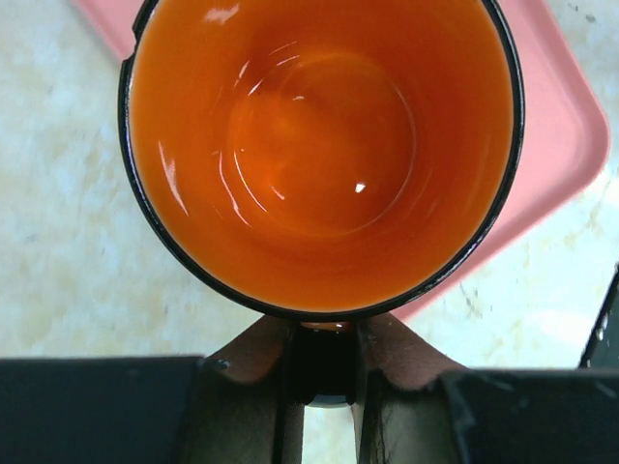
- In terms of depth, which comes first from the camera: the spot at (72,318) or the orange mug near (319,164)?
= orange mug near (319,164)
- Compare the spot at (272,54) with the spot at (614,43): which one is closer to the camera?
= spot at (272,54)
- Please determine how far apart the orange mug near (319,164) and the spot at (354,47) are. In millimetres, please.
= 39
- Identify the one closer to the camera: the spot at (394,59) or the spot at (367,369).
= spot at (367,369)
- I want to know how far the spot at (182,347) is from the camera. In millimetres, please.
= 257
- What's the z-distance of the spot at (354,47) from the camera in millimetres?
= 131
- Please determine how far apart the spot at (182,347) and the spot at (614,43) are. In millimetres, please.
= 335
